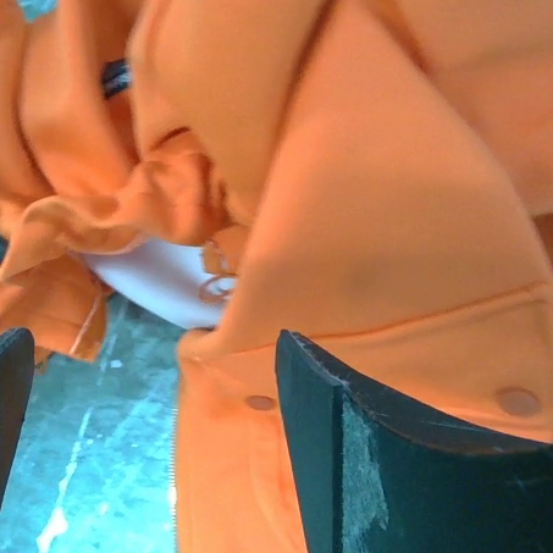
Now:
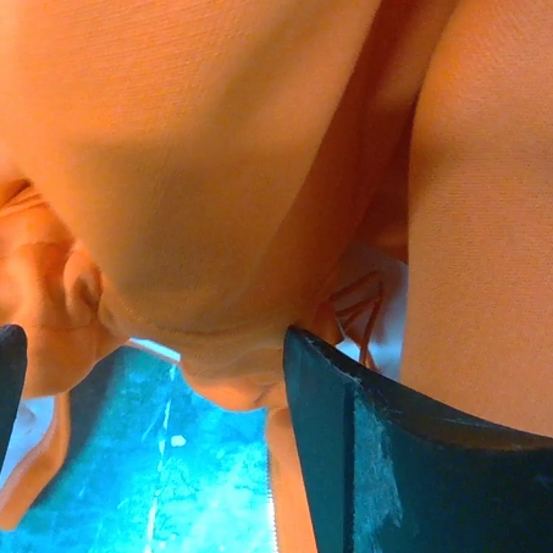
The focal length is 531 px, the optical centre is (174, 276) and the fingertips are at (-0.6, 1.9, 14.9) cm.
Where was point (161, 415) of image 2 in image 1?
[107, 344]
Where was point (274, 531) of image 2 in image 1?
[173, 434]
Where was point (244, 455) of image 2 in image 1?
[162, 377]
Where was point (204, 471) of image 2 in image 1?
[131, 388]
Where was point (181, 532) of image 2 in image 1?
[105, 432]
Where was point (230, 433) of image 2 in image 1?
[155, 361]
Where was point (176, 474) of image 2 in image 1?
[110, 388]
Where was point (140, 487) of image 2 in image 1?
[81, 397]
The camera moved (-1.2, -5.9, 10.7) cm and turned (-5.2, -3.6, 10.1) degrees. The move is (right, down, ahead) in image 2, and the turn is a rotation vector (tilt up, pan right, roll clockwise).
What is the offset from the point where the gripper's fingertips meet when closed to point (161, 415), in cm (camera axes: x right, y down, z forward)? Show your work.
Same point in image 1: (107, 344)
Lens distortion: small
With the camera's turn undone = (107, 344) rotated by (5.2, 3.6, -10.1) degrees = (149, 303)
Disparity in y = 303 - 415 = -112 px
Pixels from centre = 303 - 276 = 27 px
Depth = (focal length × move down - pixels from centre × move ahead) / disparity = (531 × (-5.9) - 27 × 10.7) / (-112) = (-3132.9 - 288.9) / (-112) = -3421.8 / (-112) = 30.6 cm
Right of the camera = (x - centre x) × depth / focal length = (161 - 174) × 30.6 / 531 = -0.7 cm
Down from the camera = (y - centre y) × depth / focal length = (415 - 276) × 30.6 / 531 = 8.0 cm
Offset = (right, down, depth) - fingertips = (-0.7, 8.0, 30.6) - (-0.6, 1.9, 14.9) = (-0.1, 6.1, 15.7) cm
Between the fingers? no
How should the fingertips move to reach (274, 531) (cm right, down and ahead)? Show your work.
Same point in image 1: (173, 434)
Lens distortion: small
With the camera's turn undone = (173, 434) rotated by (5.2, 3.6, -10.1) degrees = (229, 378)
Disparity in y = 378 - 531 = -153 px
Pixels from centre = 378 - 276 = 102 px
Depth = (focal length × move down - pixels from centre × move ahead) / disparity = (531 × (-5.9) - 102 × 10.7) / (-153) = (-3132.9 - 1091.4) / (-153) = -4224.3 / (-153) = 27.6 cm
Right of the camera = (x - centre x) × depth / focal length = (274 - 174) × 27.6 / 531 = 5.2 cm
Down from the camera = (y - centre y) × depth / focal length = (531 - 276) × 27.6 / 531 = 13.3 cm
Offset = (right, down, depth) - fingertips = (5.2, 13.3, 27.6) - (-0.6, 1.9, 14.9) = (5.8, 11.4, 12.7) cm
Between the fingers? no
